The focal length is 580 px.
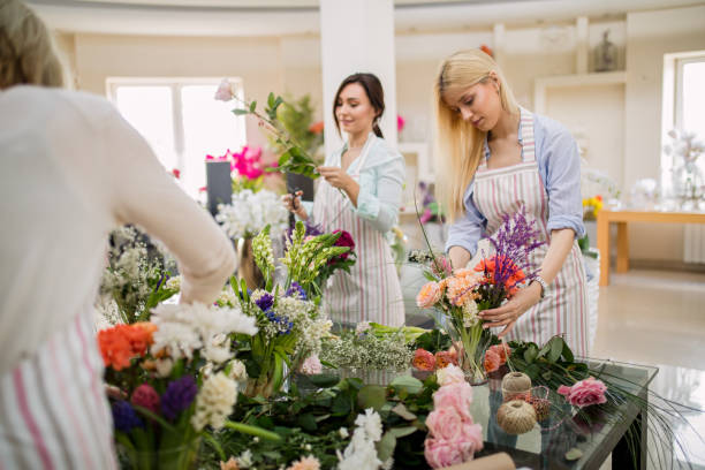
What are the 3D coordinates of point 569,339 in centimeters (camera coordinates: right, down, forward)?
(75, 36, 200)

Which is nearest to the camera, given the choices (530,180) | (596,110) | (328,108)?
(530,180)

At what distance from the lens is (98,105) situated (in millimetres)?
742

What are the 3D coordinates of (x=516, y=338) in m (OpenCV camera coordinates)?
(0.56, 0.35, 1.98)

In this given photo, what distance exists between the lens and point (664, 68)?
22.4 ft

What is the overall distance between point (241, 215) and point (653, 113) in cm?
614

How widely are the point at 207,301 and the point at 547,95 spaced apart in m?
7.29

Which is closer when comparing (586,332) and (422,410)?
(422,410)

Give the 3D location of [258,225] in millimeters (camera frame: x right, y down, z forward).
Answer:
(-395, -41, 2447)

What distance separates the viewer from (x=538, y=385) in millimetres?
1395

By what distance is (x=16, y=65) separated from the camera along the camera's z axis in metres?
0.79

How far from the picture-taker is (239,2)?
6484 millimetres

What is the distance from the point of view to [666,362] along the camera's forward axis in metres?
3.89

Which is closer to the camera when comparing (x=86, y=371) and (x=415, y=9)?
(x=86, y=371)

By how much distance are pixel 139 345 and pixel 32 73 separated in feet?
1.34

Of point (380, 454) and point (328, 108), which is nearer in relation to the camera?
point (380, 454)

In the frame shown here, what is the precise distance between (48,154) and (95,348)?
0.25m

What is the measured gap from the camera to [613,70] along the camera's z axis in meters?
7.05

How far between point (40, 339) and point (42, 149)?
0.22m

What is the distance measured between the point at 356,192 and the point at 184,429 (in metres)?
1.58

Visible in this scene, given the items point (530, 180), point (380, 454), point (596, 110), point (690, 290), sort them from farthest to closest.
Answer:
point (596, 110)
point (690, 290)
point (530, 180)
point (380, 454)

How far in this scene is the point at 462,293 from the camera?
1.36 m

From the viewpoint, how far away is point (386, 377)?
1446 mm
